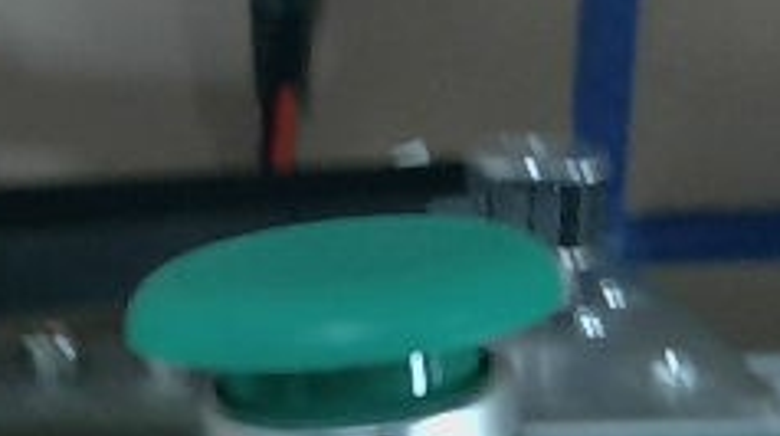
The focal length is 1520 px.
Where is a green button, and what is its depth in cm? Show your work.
Position in the image: (368, 290)
Opposite edges: (130, 321), (559, 270)
Size in pixels = √((559 - 130)² + (321 - 270)²) = 432 px
Actual size ≈ 4.0 cm
Distance from the camera = focal length · actual size / size in pixels = 1520 · 4.0 / 432 = 14.1 cm
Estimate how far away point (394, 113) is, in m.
0.24
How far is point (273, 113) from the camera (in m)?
0.23
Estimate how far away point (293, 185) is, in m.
0.20
